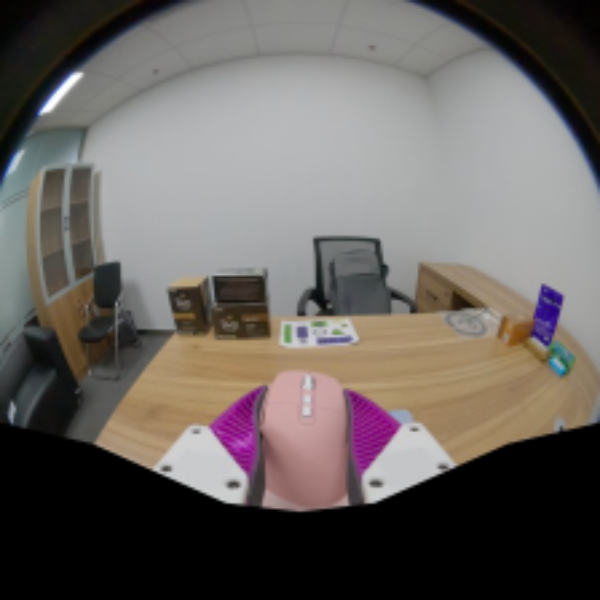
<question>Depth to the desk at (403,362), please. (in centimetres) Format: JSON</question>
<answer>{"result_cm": 48.7}</answer>
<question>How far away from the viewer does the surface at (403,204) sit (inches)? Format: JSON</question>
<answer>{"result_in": 65.0}</answer>
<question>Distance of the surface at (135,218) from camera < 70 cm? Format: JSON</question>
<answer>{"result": false}</answer>
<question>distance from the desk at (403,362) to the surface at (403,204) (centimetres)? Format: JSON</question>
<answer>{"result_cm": 158.9}</answer>
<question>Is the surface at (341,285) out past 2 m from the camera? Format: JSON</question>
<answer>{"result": false}</answer>
